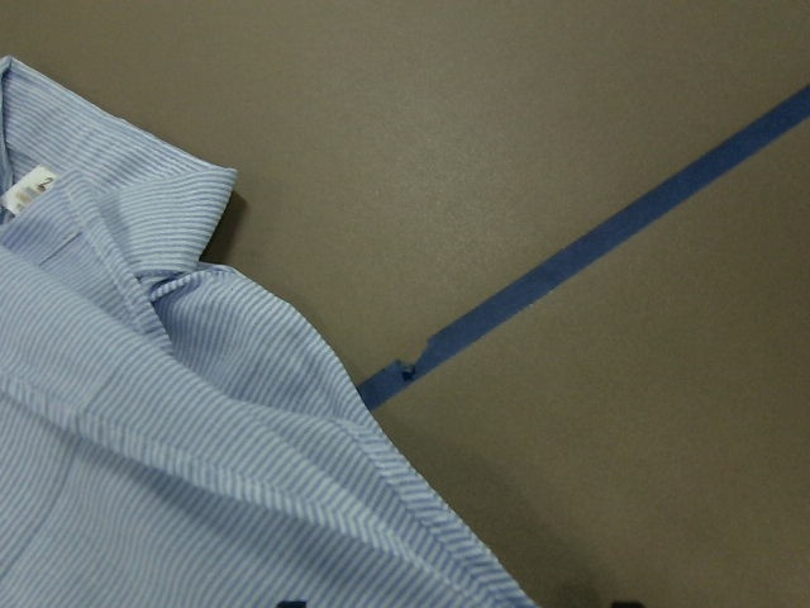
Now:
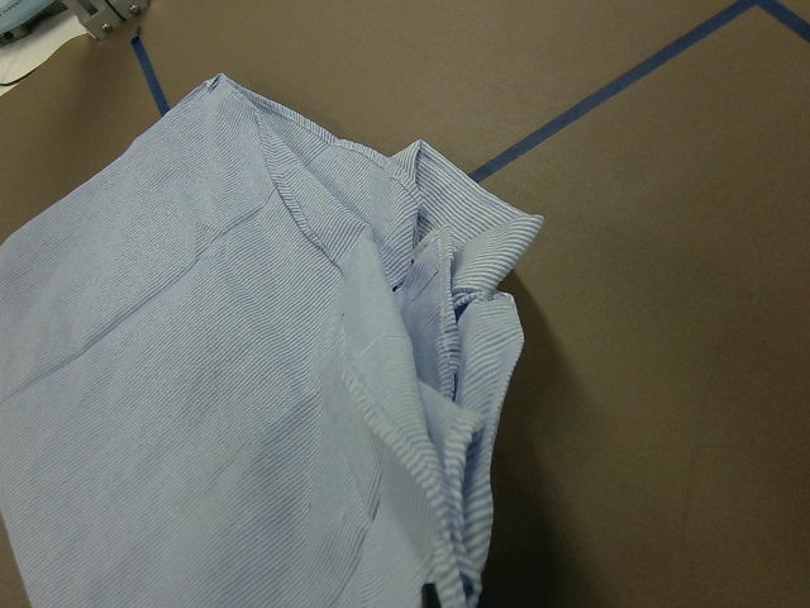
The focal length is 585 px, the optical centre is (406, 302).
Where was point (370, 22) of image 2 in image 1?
out of view
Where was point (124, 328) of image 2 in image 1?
out of view
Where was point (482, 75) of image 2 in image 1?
[518, 91]
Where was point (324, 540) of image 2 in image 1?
out of view
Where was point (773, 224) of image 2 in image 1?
out of view
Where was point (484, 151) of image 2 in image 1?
[538, 234]
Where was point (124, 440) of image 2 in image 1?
out of view
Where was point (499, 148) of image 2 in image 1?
[568, 230]
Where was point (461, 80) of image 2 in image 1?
[478, 99]
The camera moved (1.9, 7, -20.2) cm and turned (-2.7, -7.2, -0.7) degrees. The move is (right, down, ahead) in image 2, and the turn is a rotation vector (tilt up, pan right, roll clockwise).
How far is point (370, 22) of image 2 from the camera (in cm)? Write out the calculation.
In image 1: out of view, so can't triangulate
Depth ≈ 47.9 cm
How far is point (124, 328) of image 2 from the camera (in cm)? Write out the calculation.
In image 1: out of view, so can't triangulate
Depth ≈ 42.5 cm
